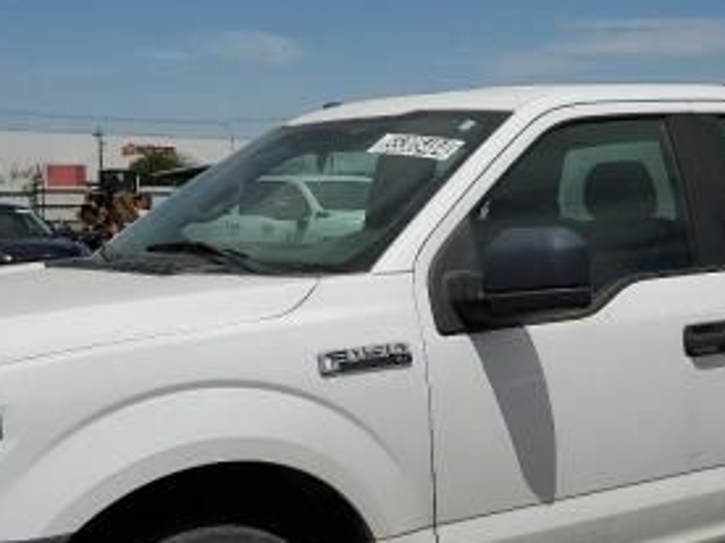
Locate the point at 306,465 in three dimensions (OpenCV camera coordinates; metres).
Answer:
(-0.14, 0.49, 3.55)

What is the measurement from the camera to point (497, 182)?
4126 millimetres

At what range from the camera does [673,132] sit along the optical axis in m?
4.66

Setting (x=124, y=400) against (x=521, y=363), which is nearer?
(x=124, y=400)

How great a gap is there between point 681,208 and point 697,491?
2.99ft

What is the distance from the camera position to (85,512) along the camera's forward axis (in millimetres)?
3235

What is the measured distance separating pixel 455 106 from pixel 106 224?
63.4ft

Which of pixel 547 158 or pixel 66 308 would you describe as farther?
pixel 547 158

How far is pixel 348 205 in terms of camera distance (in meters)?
4.20

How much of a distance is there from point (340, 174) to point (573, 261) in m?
0.98

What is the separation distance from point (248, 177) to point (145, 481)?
1.69 metres

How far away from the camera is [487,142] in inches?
164

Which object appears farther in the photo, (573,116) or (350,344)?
(573,116)

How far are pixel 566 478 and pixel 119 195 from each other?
68.3ft

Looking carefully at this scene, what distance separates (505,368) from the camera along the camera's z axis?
392cm

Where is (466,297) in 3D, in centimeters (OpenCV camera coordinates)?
(28, 7, 381)

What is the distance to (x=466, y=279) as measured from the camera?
383 centimetres

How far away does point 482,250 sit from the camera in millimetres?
4000

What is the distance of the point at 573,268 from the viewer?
3.76 meters

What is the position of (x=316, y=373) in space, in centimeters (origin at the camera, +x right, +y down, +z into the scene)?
(-12, 26, 361)

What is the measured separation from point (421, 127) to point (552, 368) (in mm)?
907
